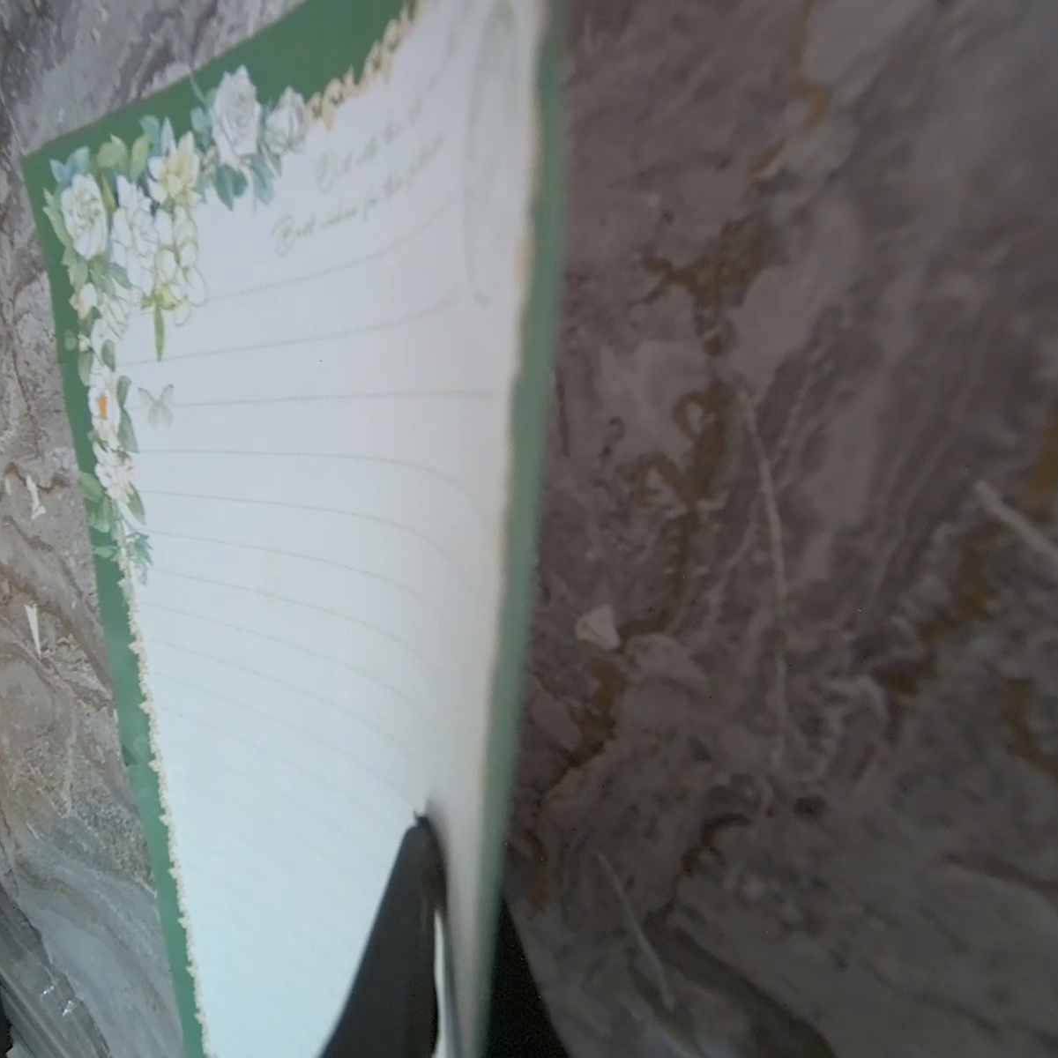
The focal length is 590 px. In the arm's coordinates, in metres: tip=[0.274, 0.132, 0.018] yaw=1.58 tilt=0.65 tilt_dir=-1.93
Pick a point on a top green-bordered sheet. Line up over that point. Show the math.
Top green-bordered sheet: pixel (299, 229)
Spot straight below the gripper: (476, 828)
Gap right in the image ~ -0.035 m
Gap up in the image ~ 0.092 m
Image right, in the arm's axes = (cos(yaw), sin(yaw)) = (cos(1.58), sin(1.58)) = (-0.009, 1.000)
Image up, in the arm's axes = (-sin(yaw), cos(yaw)) = (-1.000, -0.009)
Move = gap right * image right + gap up * image up = -0.035 * (-0.009, 1.000) + 0.092 * (-1.000, -0.009) = (-0.092, -0.036) m
New position = tip + move = (0.274, 0.132) + (-0.092, -0.036) = (0.182, 0.096) m
Distance to move = sqrt((-0.092)**2 + (-0.036)**2) = 0.099 m
Lined up to begin with (within 0.02 m)? 0.099 >= 0.02, so no
